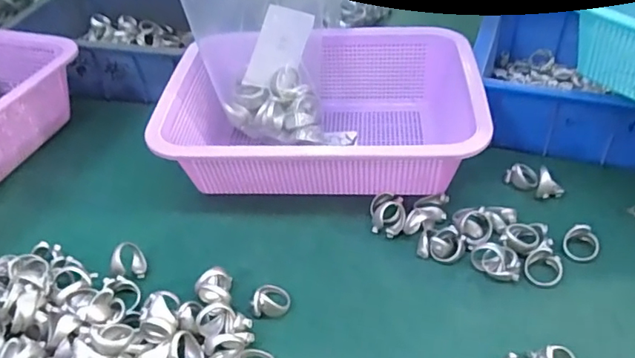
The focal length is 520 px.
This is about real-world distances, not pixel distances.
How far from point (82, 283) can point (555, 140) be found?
0.396m

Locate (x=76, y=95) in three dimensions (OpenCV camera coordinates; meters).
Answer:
(-0.268, -0.093, 0.580)

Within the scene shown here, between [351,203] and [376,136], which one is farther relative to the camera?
[376,136]

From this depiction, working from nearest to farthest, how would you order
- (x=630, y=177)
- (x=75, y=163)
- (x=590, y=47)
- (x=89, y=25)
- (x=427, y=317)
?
(x=427, y=317), (x=590, y=47), (x=630, y=177), (x=75, y=163), (x=89, y=25)

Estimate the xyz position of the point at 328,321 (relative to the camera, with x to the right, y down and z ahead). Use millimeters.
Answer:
(7, 97, 356)

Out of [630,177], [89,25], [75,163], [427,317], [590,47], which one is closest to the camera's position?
[427,317]

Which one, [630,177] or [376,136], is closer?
[630,177]

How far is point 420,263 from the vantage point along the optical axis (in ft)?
1.271

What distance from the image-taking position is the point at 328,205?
436 mm

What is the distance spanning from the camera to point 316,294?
0.373m

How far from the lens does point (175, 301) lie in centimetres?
35.2

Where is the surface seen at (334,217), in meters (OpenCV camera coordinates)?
(0.014, 0.032, 0.427)

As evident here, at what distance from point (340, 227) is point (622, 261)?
206 millimetres

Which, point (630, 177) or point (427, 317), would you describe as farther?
point (630, 177)

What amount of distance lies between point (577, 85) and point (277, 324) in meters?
0.391

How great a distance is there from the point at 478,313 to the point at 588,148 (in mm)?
193

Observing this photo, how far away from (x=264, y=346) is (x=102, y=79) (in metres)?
0.369

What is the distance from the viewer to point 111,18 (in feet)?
2.238

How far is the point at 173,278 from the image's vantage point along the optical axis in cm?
39.2

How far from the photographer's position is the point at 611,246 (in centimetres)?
38.3

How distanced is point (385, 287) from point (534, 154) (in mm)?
201

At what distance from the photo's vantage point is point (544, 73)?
543 mm

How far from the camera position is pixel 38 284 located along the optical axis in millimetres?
349
